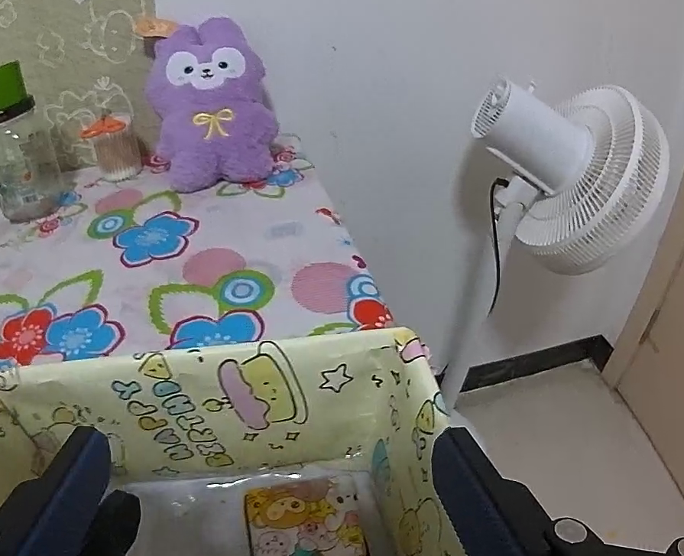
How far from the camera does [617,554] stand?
0.06 meters

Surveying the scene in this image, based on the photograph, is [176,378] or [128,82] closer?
[176,378]

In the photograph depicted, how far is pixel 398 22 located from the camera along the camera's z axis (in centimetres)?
59.7

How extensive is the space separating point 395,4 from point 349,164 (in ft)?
0.85

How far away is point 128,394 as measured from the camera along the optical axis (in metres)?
0.17

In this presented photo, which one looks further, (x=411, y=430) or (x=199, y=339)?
(x=199, y=339)

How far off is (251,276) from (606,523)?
3.481 ft

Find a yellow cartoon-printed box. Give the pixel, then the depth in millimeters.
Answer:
(198, 404), 187 millimeters

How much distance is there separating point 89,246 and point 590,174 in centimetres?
60.5

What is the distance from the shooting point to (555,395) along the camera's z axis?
1.21 meters

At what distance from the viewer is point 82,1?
1.506ft

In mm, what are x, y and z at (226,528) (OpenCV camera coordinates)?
(-54, 123, 203)

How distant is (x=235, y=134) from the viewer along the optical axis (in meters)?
0.49

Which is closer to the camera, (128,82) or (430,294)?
(128,82)

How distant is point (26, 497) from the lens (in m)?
0.07

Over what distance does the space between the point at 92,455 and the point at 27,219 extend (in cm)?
49.6

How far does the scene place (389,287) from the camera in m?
0.88

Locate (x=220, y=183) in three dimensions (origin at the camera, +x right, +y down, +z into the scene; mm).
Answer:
(-136, -109, 518)

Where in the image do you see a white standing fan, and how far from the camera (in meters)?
(565,174), 0.579 meters
